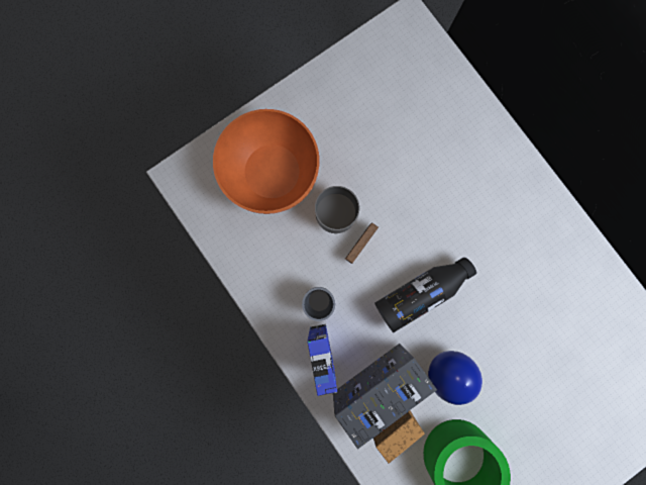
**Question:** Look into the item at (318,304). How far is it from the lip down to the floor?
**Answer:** 4.7 cm

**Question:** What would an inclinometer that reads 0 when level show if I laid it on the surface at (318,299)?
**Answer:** 0°

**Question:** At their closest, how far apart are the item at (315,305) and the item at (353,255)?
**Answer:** 5.1 cm

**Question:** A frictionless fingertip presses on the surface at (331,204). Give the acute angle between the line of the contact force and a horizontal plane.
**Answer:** 90°

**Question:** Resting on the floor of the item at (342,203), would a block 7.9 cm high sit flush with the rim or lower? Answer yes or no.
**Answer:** no

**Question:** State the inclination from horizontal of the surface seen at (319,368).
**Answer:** 0°

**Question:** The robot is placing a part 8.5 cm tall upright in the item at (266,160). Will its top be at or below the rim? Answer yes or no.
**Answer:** no

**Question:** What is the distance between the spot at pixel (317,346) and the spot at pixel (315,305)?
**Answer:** 9.8 cm

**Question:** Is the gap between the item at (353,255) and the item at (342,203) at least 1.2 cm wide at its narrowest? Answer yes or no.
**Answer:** yes

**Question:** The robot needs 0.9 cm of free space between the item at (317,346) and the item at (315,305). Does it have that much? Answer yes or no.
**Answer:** yes

